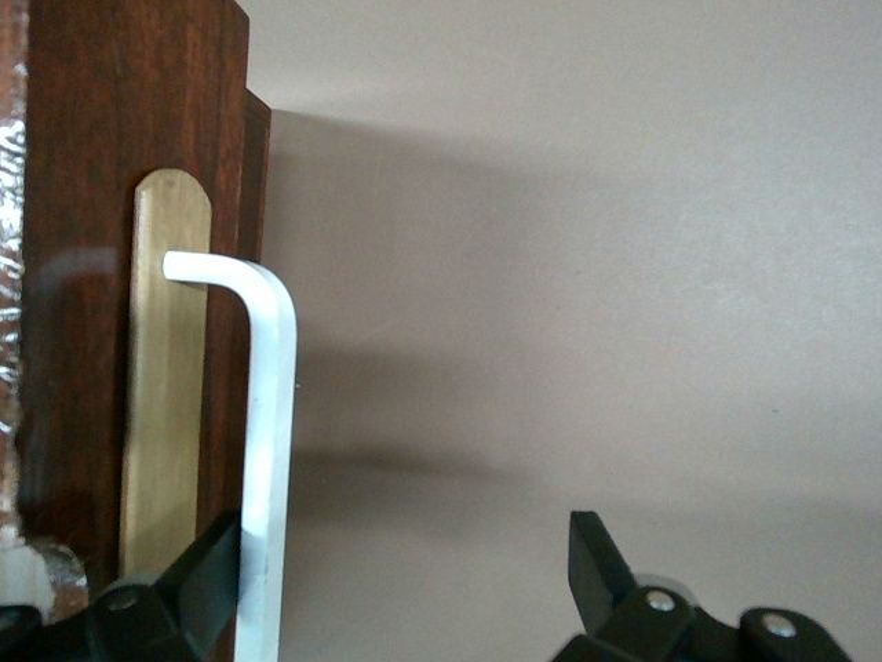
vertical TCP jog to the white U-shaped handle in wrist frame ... Up by 7.8cm
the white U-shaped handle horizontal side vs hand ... Left
